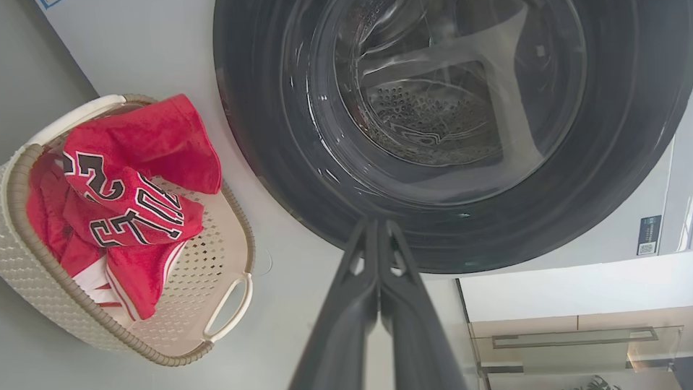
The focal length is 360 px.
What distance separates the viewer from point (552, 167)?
0.33 m

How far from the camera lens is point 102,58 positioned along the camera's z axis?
347 mm

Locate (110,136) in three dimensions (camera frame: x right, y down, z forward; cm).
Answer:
(-21.2, -5.3, 32.6)

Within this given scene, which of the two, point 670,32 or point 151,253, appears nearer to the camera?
point 670,32

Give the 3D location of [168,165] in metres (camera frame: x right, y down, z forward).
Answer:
(-0.186, -0.031, 0.379)

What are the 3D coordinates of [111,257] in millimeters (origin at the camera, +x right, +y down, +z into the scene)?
(-219, 59, 346)

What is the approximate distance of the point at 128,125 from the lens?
330mm

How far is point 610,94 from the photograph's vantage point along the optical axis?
0.945 feet

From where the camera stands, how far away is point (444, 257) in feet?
1.27

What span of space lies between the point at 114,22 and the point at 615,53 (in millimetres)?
451

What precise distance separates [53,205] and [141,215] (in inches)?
2.90

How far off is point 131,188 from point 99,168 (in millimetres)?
30

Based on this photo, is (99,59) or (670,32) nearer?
(670,32)

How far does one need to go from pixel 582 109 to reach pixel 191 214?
39.4 centimetres

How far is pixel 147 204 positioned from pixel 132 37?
0.522 ft

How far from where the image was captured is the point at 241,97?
35.2 cm

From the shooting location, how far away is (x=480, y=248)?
1.219 feet

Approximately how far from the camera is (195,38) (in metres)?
0.33

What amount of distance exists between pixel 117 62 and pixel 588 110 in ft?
1.49

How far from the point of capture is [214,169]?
37.3 centimetres
